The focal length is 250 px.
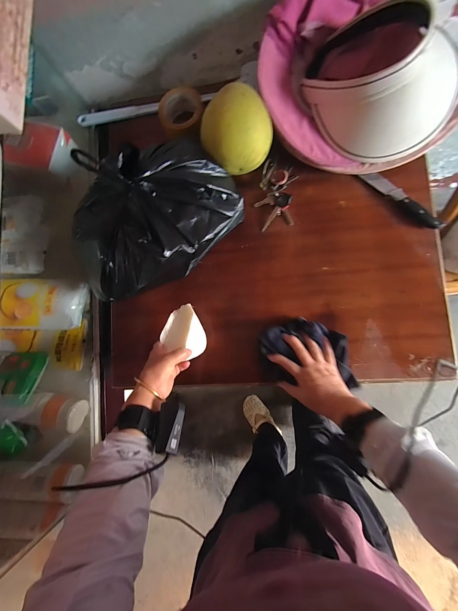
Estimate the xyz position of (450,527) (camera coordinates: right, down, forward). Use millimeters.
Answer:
(232, 233, 260)

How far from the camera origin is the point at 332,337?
0.48 meters

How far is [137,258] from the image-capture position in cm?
43.7

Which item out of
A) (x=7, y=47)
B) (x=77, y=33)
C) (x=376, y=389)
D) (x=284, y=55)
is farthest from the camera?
(x=376, y=389)

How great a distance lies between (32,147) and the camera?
57.3cm

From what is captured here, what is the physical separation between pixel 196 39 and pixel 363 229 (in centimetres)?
56.2

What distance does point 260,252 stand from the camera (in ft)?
1.75

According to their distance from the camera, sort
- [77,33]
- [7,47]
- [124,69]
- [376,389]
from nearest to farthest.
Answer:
[7,47] < [77,33] < [124,69] < [376,389]

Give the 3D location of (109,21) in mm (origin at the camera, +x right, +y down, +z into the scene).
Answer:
(-250, -593, 520)

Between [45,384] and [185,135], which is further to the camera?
[185,135]

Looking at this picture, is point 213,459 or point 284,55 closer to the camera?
point 284,55

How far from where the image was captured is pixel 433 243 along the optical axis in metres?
0.49

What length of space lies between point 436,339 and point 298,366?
27.0cm

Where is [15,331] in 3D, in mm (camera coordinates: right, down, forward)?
(-483, 60, 563)

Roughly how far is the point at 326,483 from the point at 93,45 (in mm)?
1072

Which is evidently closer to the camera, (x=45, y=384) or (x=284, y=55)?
(x=284, y=55)

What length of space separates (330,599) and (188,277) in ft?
1.64

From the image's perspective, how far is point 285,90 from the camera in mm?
484

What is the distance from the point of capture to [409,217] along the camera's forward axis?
19.28 inches

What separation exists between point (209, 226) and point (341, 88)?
13.67 inches

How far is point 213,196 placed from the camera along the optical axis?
1.528 feet

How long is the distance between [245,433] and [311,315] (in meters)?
0.87

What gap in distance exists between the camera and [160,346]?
18.43 inches
